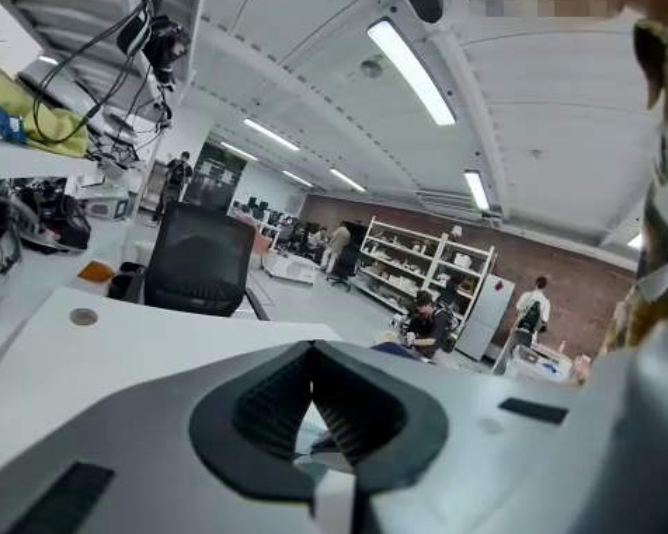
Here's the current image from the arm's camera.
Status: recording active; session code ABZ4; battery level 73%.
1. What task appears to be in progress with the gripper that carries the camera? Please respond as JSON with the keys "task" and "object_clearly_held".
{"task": "unclear; the gripper is in a workspace with several people", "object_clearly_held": false}
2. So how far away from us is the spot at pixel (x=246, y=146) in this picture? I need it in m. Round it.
4.1
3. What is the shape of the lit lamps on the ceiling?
Long, narrow rectangles
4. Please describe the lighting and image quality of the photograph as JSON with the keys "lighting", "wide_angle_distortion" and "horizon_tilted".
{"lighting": "bright indoor ceiling lights", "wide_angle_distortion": true, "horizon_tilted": true}
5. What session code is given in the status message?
ABZ4
